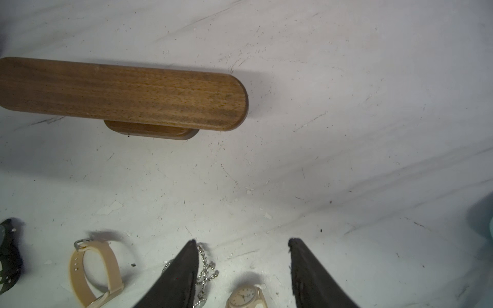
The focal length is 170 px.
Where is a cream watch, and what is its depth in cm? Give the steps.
Pixel: (246, 296)
Endpoints: (229, 296), (264, 296)
Size in the image = 264 - 229 = 35 px
True size ≈ 3.8 cm
Depth = focal length * true size / size in the image = 170 * 3.8 / 35 = 18.5 cm
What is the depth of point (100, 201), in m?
0.23
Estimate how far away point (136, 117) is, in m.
0.16
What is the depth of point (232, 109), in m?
0.16
